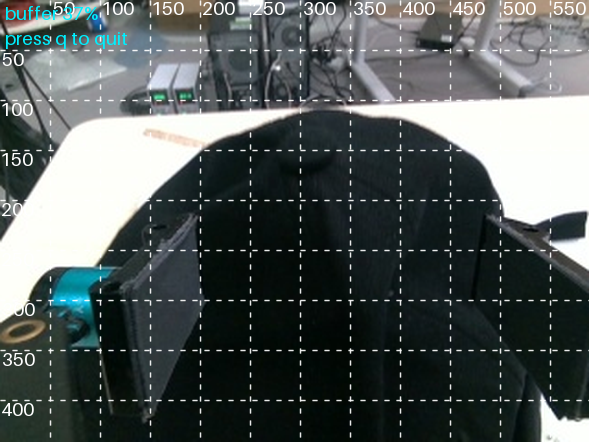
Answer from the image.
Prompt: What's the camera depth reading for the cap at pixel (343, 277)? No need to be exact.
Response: 9 cm

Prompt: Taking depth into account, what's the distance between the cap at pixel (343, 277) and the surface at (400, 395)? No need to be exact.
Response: 4 cm

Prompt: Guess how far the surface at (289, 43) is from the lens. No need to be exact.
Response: 147 cm

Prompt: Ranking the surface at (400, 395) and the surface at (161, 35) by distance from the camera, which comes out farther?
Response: The surface at (161, 35)

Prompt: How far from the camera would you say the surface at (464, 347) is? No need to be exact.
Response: 12 cm

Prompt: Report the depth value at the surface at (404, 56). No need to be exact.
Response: 192 cm

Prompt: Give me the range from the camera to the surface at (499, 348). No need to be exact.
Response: 12 cm

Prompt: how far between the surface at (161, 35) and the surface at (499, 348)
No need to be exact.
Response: 244 cm

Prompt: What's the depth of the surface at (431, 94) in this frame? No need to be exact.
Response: 165 cm

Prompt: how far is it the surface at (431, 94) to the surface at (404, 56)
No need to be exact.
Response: 38 cm

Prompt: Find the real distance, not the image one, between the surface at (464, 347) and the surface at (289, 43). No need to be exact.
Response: 152 cm

